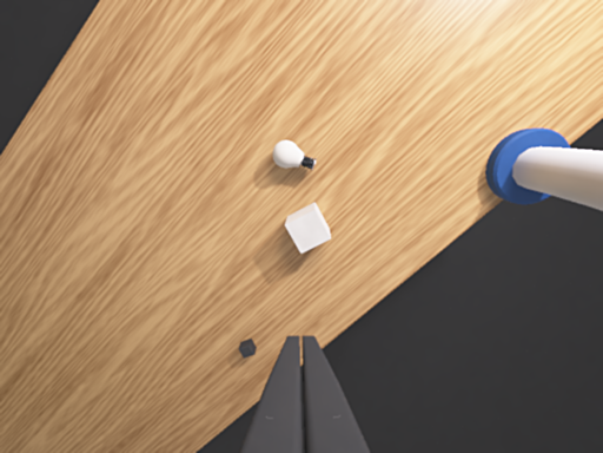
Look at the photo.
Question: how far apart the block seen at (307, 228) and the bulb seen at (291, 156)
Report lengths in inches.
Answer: Straight line: 3.4 inches.

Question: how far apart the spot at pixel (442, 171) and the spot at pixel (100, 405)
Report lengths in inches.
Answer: Straight line: 25.7 inches.

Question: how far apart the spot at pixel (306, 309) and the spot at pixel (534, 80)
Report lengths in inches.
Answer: Straight line: 15.8 inches.

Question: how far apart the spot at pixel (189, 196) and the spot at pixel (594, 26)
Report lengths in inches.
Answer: Straight line: 20.0 inches.

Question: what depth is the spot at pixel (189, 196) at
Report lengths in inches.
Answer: The depth is 15.9 inches.

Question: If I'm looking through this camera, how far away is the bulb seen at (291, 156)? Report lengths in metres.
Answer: I'd say 0.353 metres.

